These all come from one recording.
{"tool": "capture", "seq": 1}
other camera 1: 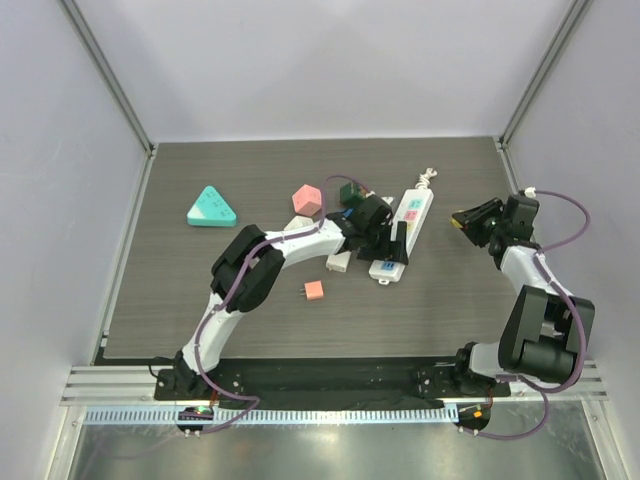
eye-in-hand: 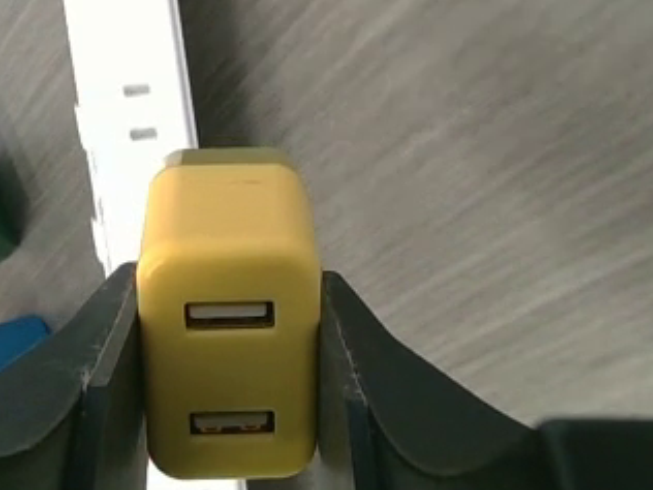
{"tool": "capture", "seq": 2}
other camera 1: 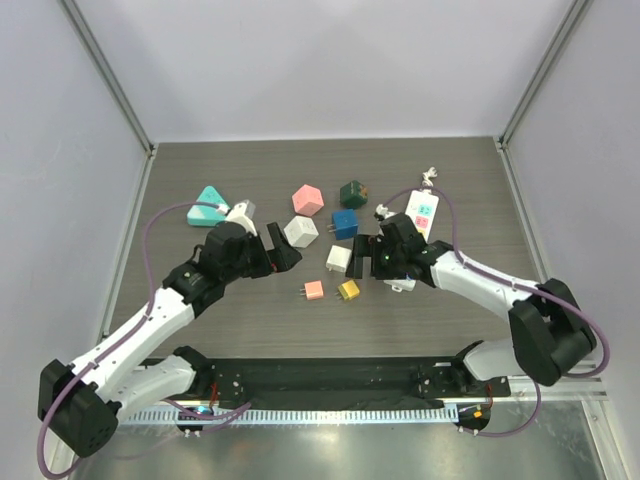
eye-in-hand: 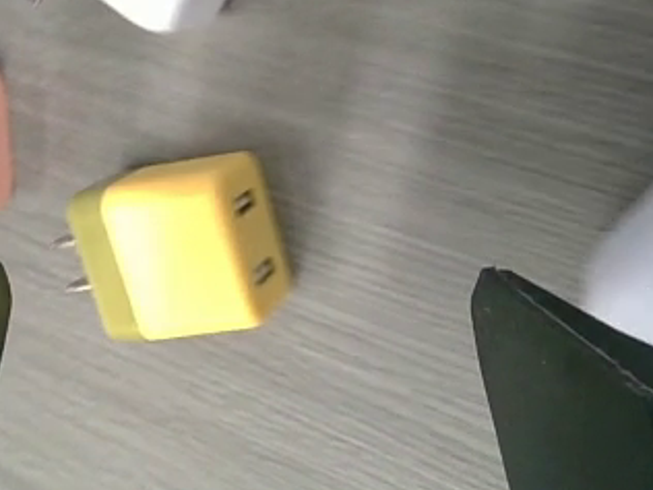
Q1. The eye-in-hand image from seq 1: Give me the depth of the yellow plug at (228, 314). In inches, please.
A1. 4.6

